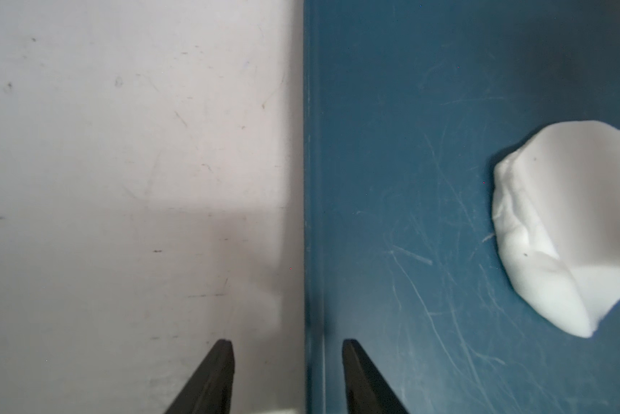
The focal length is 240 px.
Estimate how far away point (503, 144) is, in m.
0.124
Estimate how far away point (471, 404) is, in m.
0.109
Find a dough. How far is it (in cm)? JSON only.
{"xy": [566, 193], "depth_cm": 11.7}
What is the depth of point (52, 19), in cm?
10.7
